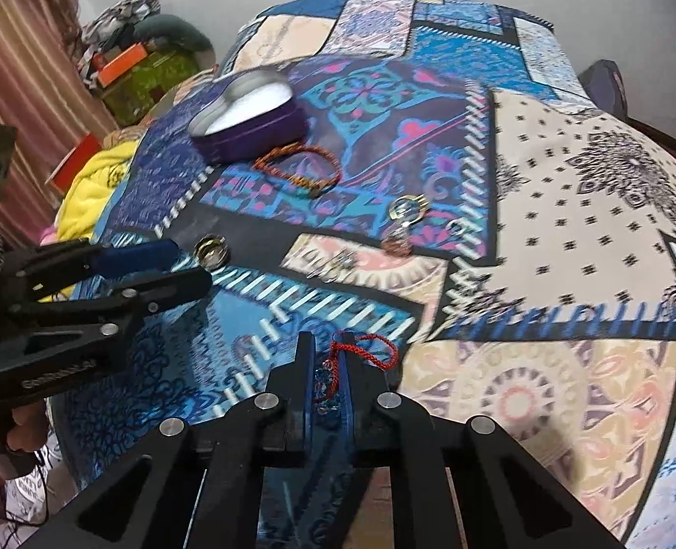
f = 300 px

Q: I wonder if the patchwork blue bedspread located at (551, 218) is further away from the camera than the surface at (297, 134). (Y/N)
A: N
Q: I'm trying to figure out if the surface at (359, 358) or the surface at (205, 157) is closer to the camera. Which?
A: The surface at (359, 358)
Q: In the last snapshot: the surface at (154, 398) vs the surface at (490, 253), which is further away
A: The surface at (490, 253)
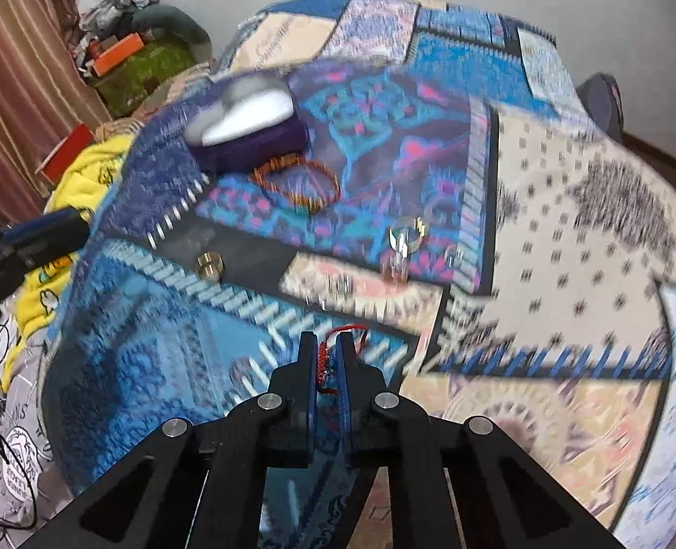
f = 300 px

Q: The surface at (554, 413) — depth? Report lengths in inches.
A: Approximately 3.5 inches
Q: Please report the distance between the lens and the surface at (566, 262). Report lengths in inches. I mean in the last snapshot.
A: Approximately 5.1 inches
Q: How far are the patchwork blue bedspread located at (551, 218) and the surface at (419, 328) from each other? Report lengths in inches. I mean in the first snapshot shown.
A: Approximately 3.9 inches
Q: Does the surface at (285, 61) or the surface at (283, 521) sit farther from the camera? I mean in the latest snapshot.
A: The surface at (285, 61)
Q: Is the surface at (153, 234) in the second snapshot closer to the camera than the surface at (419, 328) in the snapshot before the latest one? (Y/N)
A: N
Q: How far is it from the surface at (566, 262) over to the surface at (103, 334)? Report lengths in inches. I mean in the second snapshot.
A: Approximately 11.0 inches
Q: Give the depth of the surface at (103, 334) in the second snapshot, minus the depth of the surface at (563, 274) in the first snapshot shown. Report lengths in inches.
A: 1.7 inches
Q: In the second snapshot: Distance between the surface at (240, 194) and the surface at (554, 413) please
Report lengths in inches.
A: Approximately 8.8 inches
